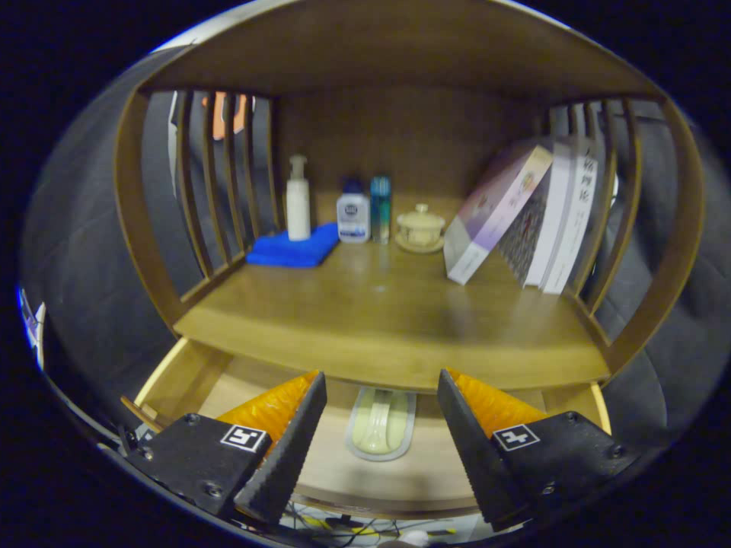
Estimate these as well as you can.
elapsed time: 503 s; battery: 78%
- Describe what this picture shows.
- A two-fingered gripper faces a wooden shelf unit holding bottles, a folded blue cloth, a small lidded pot and some books, with an open drawer below.
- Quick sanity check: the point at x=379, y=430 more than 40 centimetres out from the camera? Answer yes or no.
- no
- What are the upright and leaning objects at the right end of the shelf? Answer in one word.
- Books
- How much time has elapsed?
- The elapsed time is 503 seconds.
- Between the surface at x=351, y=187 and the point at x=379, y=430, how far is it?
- around 42.2 centimetres
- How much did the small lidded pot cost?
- The photo doesn't show what the pot cost, so I can't tell.
